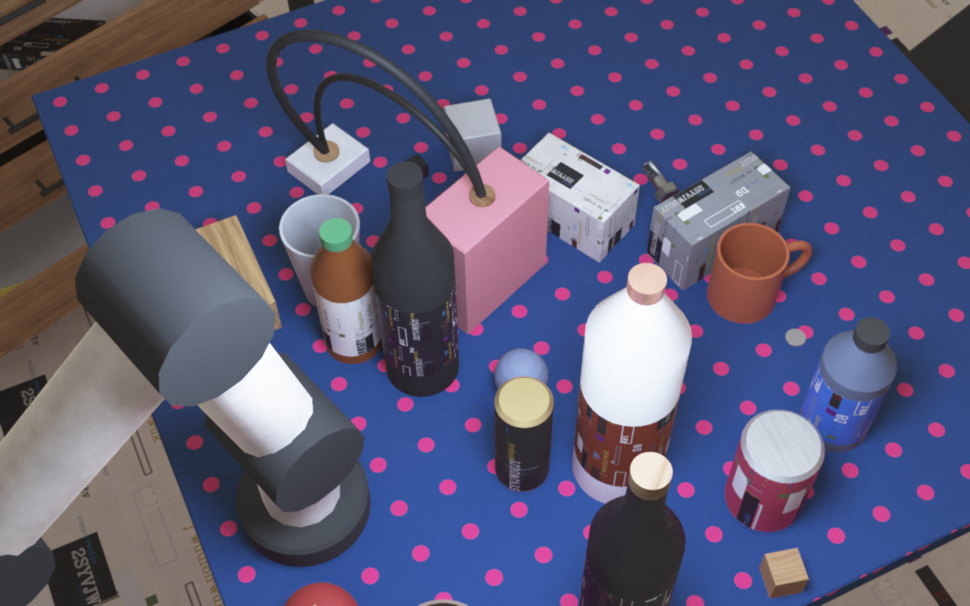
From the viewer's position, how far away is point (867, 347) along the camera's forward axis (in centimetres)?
113.4

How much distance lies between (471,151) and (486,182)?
181 mm

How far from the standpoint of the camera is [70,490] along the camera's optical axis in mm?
986

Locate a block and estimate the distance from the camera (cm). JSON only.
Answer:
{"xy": [783, 573], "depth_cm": 115.0}

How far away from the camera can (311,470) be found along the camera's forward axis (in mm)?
1066

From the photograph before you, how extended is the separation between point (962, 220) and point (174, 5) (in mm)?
1341

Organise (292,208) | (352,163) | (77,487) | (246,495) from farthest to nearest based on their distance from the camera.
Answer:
(352,163) → (292,208) → (246,495) → (77,487)

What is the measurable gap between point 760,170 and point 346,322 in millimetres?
468

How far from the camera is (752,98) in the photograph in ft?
5.004

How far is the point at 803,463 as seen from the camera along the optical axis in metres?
1.124

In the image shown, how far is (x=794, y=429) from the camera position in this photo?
3.752 feet

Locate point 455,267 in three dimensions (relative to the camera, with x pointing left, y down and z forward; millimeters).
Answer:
(29, -35, 1251)

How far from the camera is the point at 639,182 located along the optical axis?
145.2 cm

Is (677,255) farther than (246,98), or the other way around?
(246,98)

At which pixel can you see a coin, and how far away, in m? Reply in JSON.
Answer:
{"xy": [795, 337], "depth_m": 1.328}

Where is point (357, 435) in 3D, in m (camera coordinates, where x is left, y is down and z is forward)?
(0.108, 0.112, 1.084)

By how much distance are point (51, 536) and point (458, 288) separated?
1205mm

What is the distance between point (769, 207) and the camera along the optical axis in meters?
1.347

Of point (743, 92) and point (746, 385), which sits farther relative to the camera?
point (743, 92)
